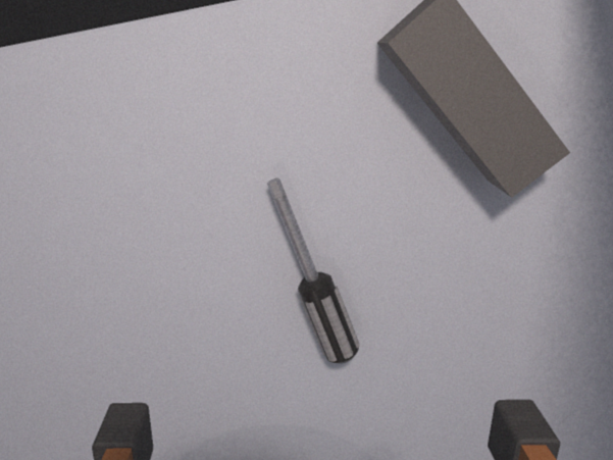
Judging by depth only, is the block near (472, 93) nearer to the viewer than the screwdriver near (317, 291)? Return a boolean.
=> true
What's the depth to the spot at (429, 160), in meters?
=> 0.317m
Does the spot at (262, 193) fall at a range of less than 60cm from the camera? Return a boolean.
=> true
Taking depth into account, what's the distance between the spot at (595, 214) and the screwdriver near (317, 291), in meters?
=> 0.172m
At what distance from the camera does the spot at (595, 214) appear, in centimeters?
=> 33.1cm
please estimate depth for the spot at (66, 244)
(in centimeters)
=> 32.8cm
